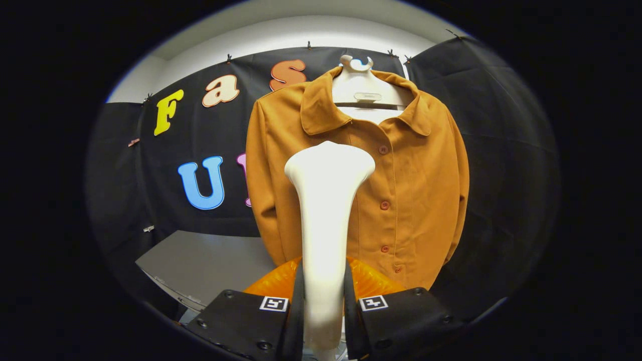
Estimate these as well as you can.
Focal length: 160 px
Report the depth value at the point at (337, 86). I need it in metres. Estimated at 0.248 m.
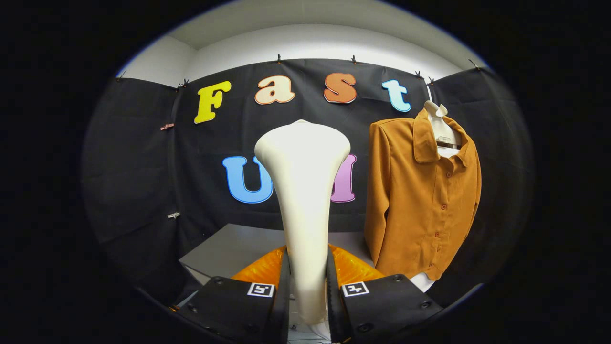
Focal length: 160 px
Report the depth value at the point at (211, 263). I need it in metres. Estimated at 0.303 m.
